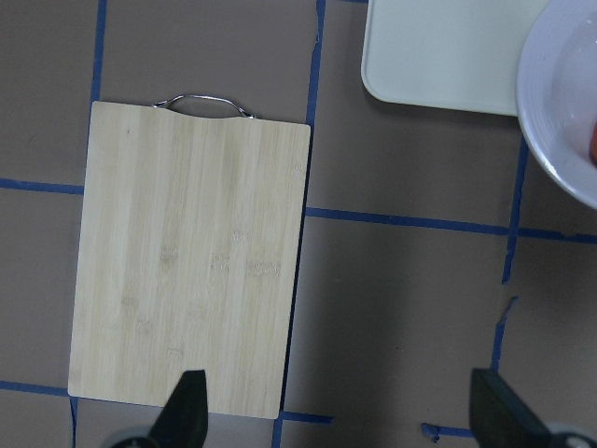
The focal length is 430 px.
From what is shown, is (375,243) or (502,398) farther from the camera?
(375,243)

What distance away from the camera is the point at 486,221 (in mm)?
482

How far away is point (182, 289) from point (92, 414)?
187 millimetres

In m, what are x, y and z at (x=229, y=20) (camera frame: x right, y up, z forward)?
(-0.080, 0.223, 0.472)

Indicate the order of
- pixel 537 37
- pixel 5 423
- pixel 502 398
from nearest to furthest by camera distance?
pixel 502 398
pixel 537 37
pixel 5 423

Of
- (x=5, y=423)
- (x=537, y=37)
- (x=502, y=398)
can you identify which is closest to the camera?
(x=502, y=398)

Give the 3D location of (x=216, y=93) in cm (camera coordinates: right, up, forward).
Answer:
(-9.5, 14.3, 47.6)

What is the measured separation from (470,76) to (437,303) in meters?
0.26

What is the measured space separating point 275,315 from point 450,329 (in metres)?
0.20

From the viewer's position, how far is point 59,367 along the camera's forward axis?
0.49 m

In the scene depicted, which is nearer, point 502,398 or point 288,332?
point 502,398

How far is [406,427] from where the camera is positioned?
1.640ft

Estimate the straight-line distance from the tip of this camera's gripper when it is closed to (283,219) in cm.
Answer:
31.8

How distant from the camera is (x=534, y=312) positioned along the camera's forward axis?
489 millimetres

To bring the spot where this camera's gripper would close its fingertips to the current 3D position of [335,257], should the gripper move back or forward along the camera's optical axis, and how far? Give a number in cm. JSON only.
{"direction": "forward", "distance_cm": 32.6}

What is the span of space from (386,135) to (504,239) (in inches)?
6.92

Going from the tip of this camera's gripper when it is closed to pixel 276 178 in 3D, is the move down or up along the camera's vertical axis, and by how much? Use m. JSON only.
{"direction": "up", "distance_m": 0.107}

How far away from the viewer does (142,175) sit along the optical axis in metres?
0.47

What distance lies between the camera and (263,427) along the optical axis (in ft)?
1.64

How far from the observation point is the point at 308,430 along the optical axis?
0.50 metres

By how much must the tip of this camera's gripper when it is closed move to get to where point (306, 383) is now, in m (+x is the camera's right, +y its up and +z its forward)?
(-0.007, -0.125, 0.335)

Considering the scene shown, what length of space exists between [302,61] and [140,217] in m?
0.25

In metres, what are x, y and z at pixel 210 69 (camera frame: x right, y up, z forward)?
(-0.102, 0.169, 0.475)

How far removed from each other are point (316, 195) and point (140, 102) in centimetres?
22.0

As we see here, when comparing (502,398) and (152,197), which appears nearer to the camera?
(502,398)

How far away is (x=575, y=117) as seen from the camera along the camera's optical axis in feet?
1.47

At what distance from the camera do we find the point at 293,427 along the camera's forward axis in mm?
499
